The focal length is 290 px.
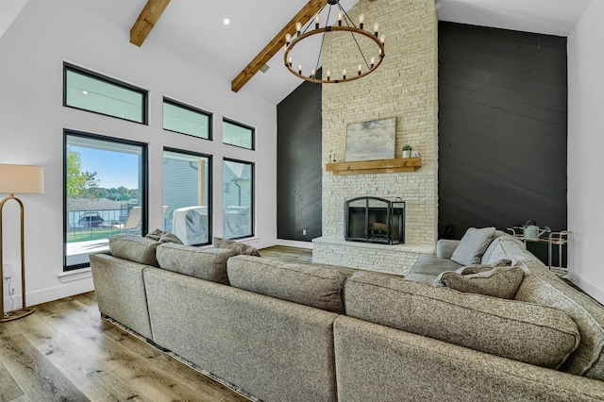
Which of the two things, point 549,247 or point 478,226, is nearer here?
point 549,247

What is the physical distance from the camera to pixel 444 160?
515 centimetres

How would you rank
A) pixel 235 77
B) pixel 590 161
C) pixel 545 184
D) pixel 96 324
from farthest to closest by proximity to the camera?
1. pixel 235 77
2. pixel 545 184
3. pixel 590 161
4. pixel 96 324

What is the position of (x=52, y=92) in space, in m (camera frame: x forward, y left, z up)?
(3.33, 2.92, 1.27)

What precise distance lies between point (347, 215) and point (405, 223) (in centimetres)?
101

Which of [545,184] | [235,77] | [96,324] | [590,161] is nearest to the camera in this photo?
[96,324]

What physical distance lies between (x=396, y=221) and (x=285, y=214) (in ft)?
9.37

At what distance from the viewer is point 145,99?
4387 millimetres

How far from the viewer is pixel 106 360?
6.95 ft

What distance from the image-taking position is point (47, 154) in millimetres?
3314

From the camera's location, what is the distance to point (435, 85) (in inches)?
190

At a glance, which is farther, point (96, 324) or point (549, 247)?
point (549, 247)

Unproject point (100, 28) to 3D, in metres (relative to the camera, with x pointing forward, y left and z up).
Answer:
(3.77, 2.66, 2.28)

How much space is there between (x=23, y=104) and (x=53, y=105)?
10.7 inches

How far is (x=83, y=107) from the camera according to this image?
3678 millimetres

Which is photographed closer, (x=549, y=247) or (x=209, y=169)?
(x=549, y=247)

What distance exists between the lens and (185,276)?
6.53ft

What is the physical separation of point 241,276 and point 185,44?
4.47 meters

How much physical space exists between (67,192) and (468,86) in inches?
247

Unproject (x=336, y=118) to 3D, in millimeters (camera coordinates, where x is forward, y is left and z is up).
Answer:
(5707, -690, 1653)

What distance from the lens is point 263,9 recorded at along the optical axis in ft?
14.8

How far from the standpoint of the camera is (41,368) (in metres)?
2.02

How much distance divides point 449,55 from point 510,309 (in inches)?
211
